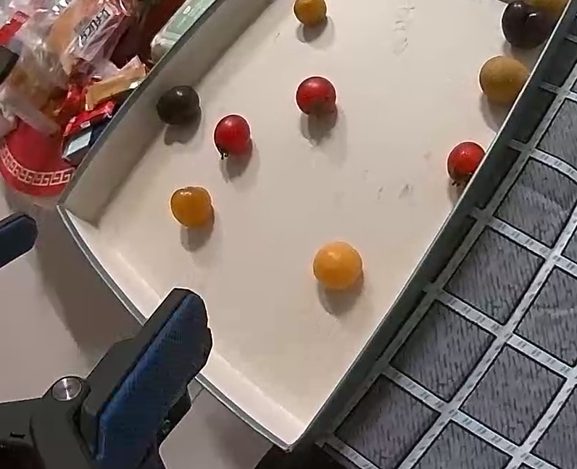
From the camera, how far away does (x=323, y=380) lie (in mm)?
205

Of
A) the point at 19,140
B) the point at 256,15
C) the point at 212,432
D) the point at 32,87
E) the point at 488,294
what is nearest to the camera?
the point at 488,294

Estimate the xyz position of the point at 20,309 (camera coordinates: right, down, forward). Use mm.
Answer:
(-795, 244, 1127)

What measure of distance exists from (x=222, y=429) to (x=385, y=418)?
29.21 inches

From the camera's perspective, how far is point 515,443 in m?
0.16

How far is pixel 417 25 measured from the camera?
9.60 inches

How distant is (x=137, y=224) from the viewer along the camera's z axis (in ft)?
0.91

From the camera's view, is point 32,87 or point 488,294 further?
point 32,87

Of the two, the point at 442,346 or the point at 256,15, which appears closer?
the point at 442,346

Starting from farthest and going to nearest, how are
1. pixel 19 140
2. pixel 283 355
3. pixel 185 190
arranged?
pixel 19 140 > pixel 185 190 > pixel 283 355

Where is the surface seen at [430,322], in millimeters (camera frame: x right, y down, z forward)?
(63, 42, 196)

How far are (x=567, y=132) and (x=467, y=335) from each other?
117 mm

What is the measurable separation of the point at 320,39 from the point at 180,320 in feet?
0.74

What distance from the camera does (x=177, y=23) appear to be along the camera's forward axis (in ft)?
1.81

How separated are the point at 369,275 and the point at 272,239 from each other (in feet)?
0.18

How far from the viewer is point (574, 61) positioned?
7.90 inches

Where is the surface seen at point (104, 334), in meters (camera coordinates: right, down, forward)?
(-0.442, 0.244, 0.980)

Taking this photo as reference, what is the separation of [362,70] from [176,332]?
20.3 cm

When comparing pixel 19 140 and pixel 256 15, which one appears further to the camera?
pixel 19 140

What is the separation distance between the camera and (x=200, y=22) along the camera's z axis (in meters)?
0.28

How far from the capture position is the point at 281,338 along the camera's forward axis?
0.718ft

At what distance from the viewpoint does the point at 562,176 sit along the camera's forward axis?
0.615 ft

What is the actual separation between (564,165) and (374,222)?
0.331 ft
